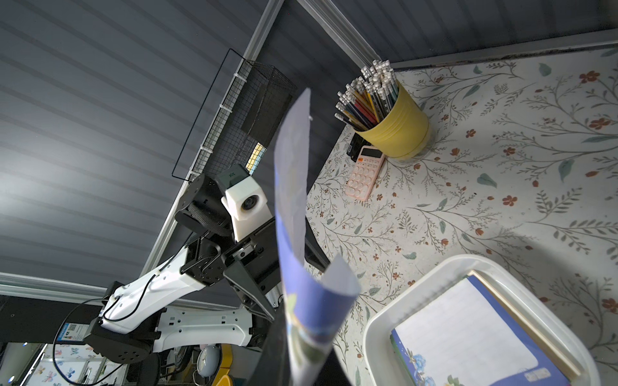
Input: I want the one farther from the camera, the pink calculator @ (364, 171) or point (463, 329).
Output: the pink calculator @ (364, 171)
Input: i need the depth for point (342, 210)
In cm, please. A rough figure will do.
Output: approx. 62 centimeters
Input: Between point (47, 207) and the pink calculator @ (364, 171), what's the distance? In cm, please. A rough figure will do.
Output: approx. 82 centimeters
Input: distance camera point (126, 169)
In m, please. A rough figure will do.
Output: approx. 0.58 meters
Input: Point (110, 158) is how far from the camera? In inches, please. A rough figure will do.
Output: approx. 22 inches
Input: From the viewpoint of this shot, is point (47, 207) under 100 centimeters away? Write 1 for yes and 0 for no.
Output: 1
